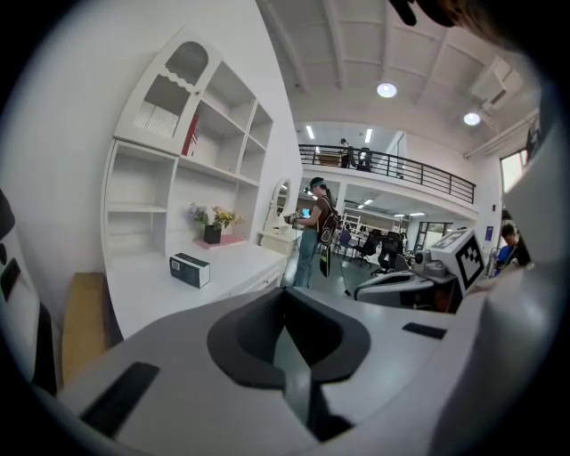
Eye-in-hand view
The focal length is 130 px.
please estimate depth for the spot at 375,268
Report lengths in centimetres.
335.8

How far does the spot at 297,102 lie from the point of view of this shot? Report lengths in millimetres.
3732

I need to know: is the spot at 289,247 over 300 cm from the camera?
nope

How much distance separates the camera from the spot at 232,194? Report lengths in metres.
1.175

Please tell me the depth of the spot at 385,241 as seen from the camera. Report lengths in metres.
2.754

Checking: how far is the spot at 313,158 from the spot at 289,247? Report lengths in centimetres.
412.5

